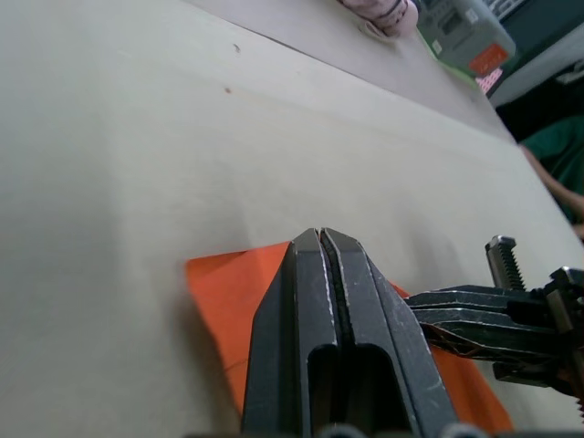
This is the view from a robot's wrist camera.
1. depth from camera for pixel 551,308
Around 0.167 m
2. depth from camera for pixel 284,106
Around 0.219 m
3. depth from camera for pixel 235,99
Around 0.193 m
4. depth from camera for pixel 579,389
Around 0.159 m
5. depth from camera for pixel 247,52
Around 0.226 m
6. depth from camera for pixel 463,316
Around 0.157 m
